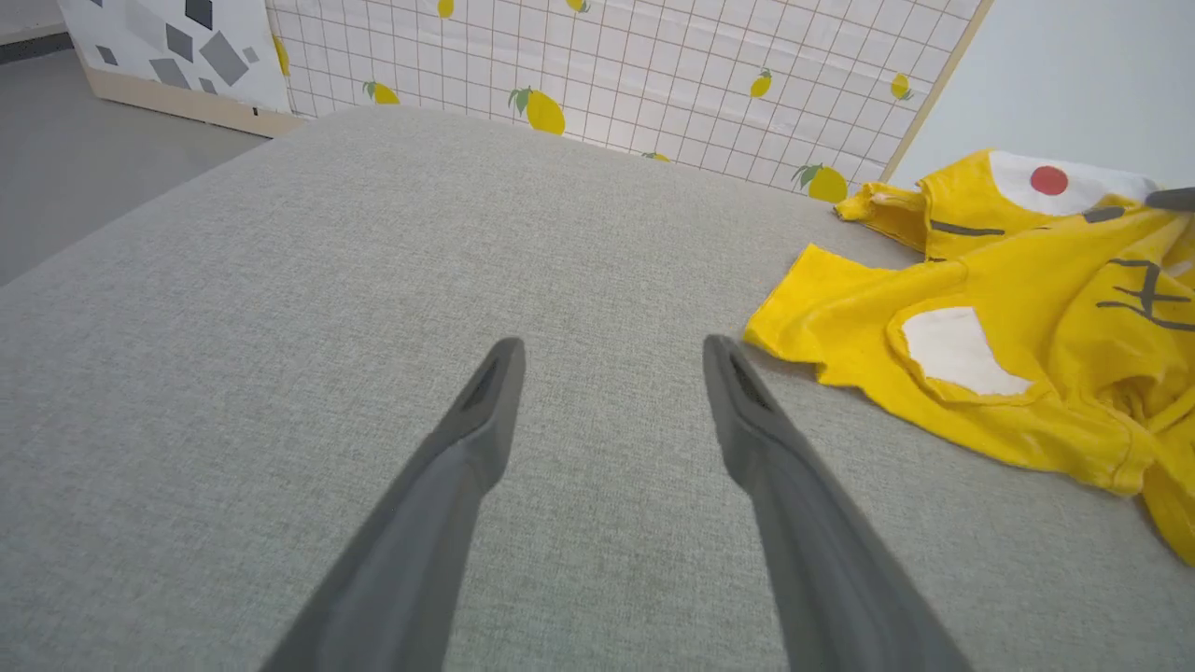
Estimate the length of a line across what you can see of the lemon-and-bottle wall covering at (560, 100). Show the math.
True size ≈ 124.3 cm
Opposite edges: (290, 100), (924, 100)
Size in the image = 924 - 290 = 634 px
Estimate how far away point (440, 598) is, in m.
0.064
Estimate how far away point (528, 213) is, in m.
0.295
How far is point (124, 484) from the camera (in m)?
0.146
